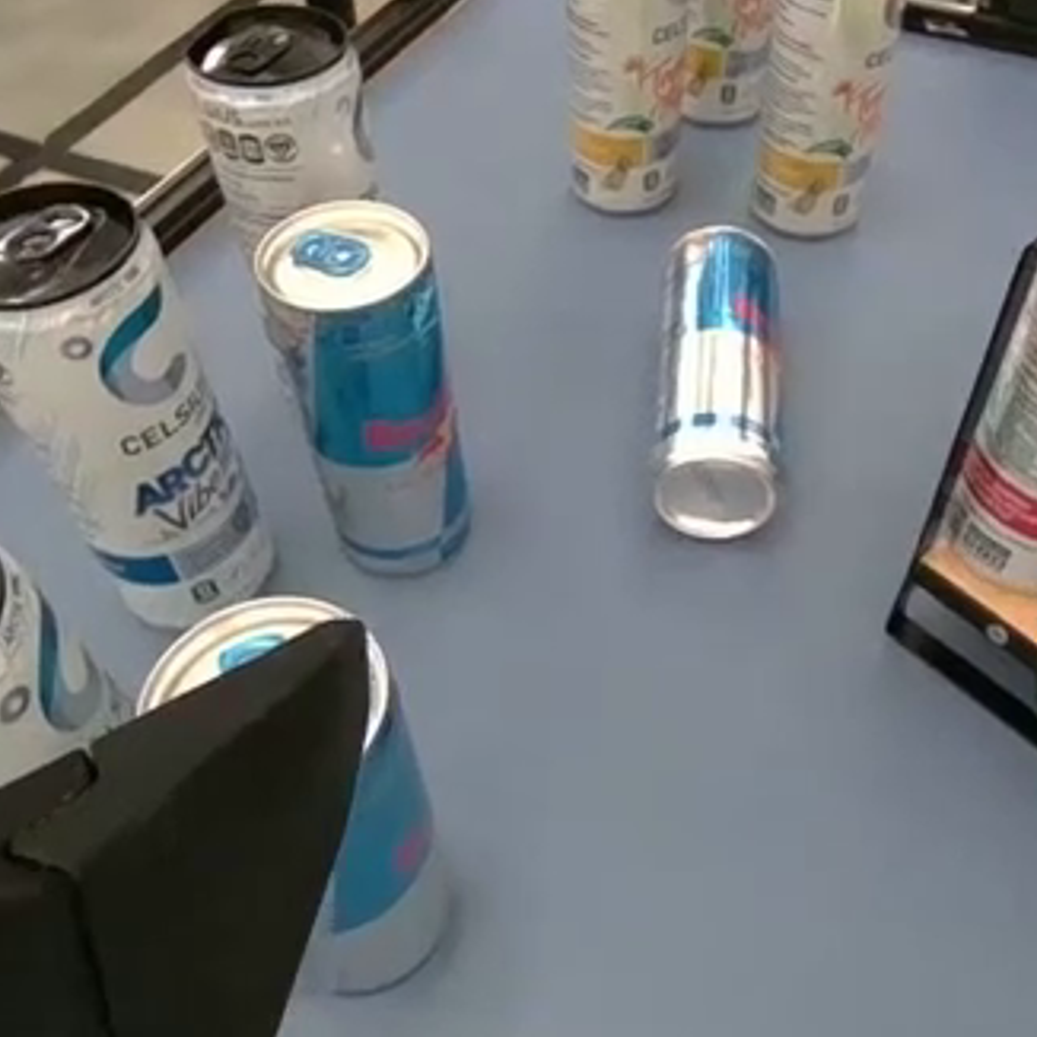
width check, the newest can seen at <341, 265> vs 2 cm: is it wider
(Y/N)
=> Y
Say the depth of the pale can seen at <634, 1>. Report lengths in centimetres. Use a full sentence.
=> From the lens, the pale can seen at <634, 1> is about 44 cm away.
